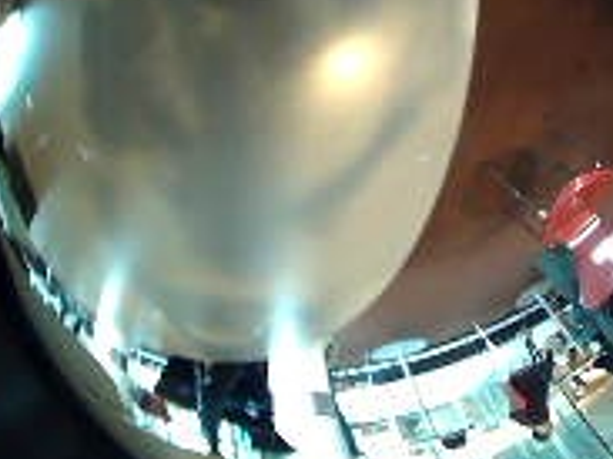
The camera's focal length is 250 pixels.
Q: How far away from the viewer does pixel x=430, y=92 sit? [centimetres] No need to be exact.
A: 11cm
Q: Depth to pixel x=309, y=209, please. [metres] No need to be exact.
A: 0.18m
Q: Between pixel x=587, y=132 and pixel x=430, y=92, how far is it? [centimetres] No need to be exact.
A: 171cm
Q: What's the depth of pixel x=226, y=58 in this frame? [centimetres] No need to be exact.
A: 11cm
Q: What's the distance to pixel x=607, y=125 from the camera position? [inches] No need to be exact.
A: 28in
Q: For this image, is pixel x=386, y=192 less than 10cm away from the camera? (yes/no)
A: No
